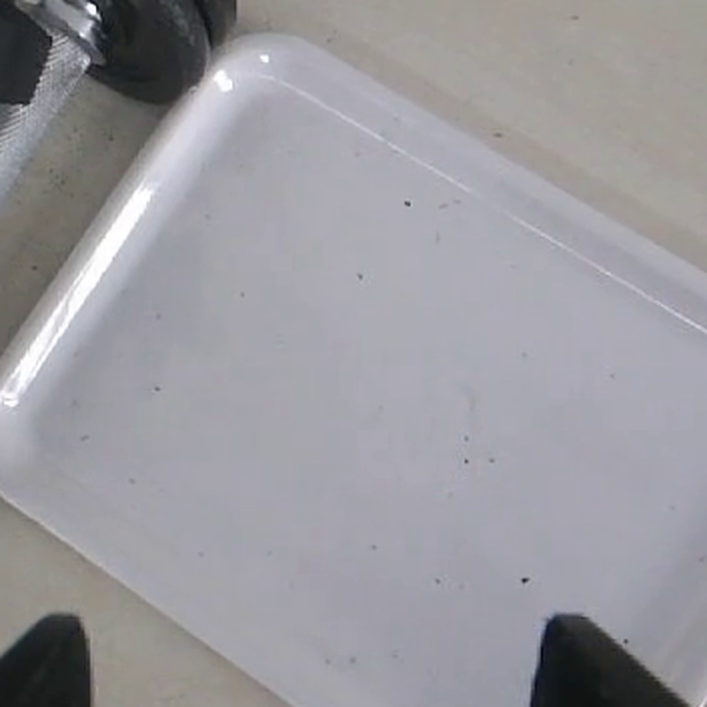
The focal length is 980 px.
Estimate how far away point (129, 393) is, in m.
0.361
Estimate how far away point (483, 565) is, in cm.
33.9
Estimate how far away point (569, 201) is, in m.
0.349
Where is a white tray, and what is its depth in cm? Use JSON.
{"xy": [425, 421], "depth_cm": 34.7}
